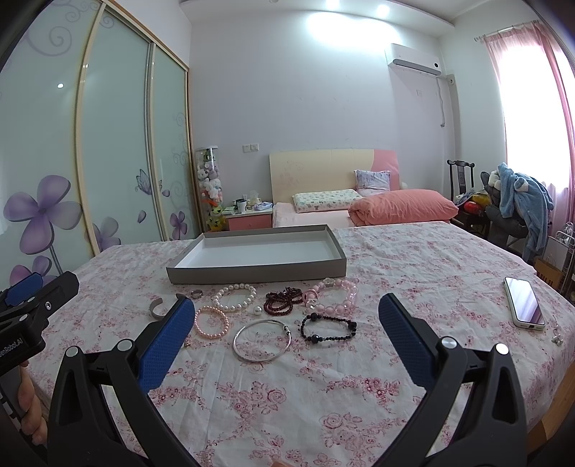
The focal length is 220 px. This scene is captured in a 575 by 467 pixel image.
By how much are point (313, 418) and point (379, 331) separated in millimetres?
136

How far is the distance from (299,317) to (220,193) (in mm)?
2208

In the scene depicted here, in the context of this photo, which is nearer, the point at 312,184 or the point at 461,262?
the point at 461,262

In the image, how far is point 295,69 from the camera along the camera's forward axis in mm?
2031

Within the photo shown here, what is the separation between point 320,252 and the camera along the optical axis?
472 millimetres

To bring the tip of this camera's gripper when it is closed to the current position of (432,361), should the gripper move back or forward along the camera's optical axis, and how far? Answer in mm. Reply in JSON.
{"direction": "back", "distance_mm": 76}

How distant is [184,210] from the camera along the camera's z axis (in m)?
2.08

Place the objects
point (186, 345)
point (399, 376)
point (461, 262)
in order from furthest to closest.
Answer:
point (461, 262) > point (186, 345) > point (399, 376)

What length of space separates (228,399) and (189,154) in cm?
253.0

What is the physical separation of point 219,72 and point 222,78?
0.289 feet

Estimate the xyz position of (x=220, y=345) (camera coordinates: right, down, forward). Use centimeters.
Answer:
(-8.1, 13.5, 23.6)

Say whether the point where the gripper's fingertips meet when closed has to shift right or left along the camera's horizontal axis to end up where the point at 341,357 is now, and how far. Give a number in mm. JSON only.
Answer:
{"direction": "right", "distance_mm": 57}

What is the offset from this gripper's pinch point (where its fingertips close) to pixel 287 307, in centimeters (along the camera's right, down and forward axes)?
(0.0, 6.9, 17.5)

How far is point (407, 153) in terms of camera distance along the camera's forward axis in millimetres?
2367

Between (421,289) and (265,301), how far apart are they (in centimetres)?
24.9

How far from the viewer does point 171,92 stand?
165.3 centimetres

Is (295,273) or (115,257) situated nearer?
(295,273)

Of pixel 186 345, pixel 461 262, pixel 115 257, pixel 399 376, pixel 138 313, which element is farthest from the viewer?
pixel 115 257

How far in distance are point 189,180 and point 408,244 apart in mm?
2316

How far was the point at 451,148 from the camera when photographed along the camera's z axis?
7.682 ft

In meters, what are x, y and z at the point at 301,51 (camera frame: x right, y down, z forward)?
(0.168, -2.129, 1.953)

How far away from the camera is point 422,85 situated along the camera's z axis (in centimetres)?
206.8

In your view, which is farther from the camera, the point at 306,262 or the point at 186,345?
the point at 306,262

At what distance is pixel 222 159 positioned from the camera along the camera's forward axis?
232.6cm

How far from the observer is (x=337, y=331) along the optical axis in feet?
0.81

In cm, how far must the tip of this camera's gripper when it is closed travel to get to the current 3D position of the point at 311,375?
12.3

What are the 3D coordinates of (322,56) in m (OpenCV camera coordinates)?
(0.414, -2.086, 1.978)
